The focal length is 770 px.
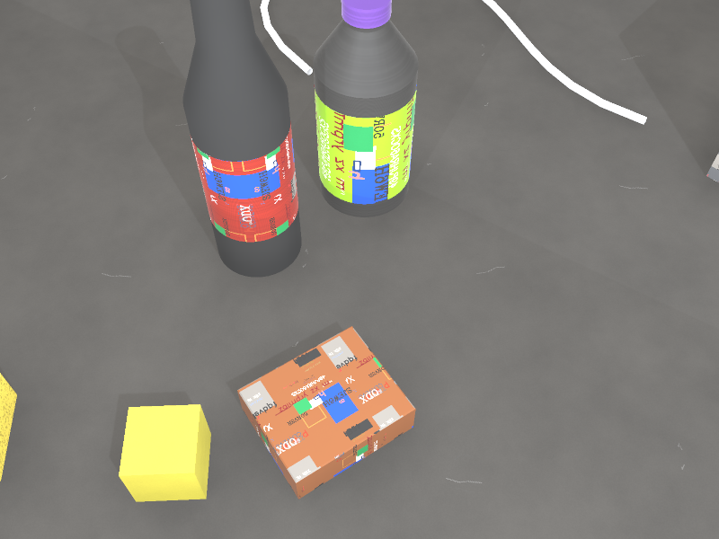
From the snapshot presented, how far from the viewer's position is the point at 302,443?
1.434 ft

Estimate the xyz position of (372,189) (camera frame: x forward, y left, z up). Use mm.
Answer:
(546, -9, 56)

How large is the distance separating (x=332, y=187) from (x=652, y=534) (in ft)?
0.998

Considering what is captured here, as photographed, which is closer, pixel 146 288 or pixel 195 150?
pixel 195 150

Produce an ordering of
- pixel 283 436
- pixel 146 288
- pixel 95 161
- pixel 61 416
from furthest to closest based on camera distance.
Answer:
pixel 95 161, pixel 146 288, pixel 61 416, pixel 283 436

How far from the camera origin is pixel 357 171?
20.87 inches

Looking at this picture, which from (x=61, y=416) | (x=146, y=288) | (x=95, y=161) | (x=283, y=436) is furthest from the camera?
(x=95, y=161)

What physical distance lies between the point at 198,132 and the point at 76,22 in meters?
0.349

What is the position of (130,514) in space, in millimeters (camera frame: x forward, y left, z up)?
(440, 130, -139)

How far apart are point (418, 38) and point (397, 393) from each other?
0.369 metres

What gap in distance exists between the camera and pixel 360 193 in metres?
0.549

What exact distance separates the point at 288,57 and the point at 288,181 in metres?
0.232

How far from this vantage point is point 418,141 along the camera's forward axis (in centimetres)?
61.6

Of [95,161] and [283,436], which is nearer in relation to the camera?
[283,436]

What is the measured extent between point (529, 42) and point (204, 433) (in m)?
0.445

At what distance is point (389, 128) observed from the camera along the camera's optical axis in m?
0.503

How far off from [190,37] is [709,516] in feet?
1.821

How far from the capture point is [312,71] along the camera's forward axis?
66.3 cm

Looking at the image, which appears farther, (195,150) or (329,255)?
(329,255)

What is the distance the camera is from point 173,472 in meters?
0.413

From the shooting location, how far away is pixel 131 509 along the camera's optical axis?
1.449ft

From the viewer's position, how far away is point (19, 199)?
0.579 metres

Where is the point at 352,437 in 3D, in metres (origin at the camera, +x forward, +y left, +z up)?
(0.439, 0.004, -0.096)
